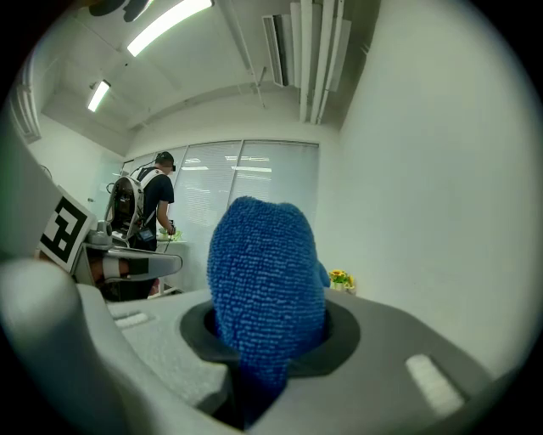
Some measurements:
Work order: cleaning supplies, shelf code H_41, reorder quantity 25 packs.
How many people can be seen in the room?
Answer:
There is one person in view.
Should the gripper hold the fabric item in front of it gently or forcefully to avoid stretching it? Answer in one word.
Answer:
Gently
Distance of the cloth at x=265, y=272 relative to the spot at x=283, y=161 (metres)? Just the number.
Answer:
1.71
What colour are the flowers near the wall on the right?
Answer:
Mostly yellow
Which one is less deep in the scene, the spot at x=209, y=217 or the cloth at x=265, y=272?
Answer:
cloth at x=265, y=272
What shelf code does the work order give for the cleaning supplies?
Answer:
Shelf code H_41
